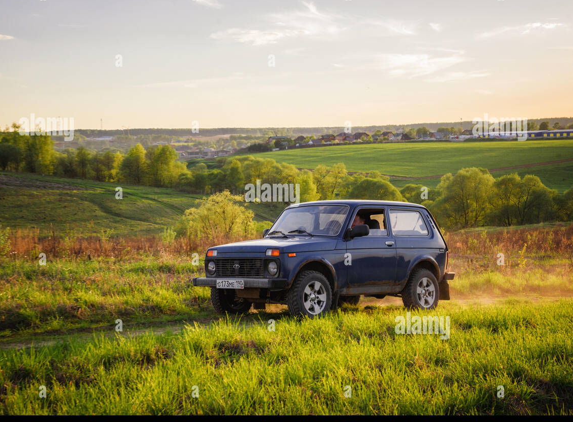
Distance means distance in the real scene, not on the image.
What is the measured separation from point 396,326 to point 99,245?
11.2 metres

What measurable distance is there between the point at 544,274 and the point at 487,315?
26.4 ft

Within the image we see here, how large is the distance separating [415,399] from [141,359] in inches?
124

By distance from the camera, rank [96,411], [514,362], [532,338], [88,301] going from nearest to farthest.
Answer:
[96,411]
[514,362]
[532,338]
[88,301]

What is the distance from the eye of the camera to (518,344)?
20.8 feet

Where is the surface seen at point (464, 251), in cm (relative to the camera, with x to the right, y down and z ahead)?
(719, 165, 2089)

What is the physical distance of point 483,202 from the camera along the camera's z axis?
2611 inches

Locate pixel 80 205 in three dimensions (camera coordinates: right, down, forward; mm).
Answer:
(-27233, -734, 66967)

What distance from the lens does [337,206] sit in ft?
31.8

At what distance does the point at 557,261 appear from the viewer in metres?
18.5

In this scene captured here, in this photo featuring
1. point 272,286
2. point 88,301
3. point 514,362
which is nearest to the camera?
point 514,362

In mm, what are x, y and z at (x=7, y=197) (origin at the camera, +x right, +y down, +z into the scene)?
(-34933, -1720, 63387)

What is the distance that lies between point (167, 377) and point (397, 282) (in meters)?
5.64

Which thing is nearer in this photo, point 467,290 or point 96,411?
point 96,411

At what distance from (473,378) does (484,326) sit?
9.35ft

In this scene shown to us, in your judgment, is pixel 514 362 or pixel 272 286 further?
pixel 272 286

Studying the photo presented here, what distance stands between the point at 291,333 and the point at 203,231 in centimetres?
2724

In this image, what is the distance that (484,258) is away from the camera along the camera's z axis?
728 inches

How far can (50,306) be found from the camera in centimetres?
907

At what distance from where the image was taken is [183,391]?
16.0 ft

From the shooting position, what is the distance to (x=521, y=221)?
61.9 meters

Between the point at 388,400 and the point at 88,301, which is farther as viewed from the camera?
the point at 88,301

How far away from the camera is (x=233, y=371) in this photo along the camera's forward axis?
5272 mm
